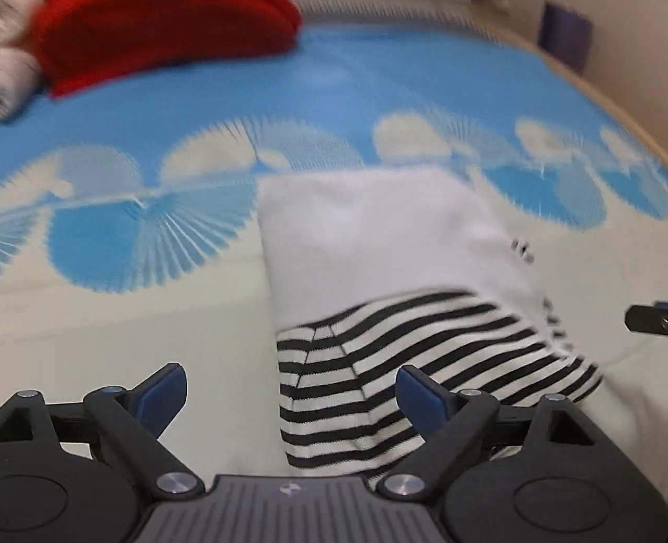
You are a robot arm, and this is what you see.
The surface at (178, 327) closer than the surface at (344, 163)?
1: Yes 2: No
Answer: 1: Yes
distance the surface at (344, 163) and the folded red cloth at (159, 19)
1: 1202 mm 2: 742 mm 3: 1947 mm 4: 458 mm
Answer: 4: 458 mm
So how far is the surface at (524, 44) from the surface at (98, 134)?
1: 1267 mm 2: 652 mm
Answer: 1: 1267 mm
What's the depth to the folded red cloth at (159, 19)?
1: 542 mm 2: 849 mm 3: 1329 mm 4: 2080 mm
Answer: 1: 542 mm
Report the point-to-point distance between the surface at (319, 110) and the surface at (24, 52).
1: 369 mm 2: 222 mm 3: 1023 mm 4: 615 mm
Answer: 4: 615 mm
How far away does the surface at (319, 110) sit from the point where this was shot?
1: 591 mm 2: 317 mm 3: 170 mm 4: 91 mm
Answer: 1: 591 mm
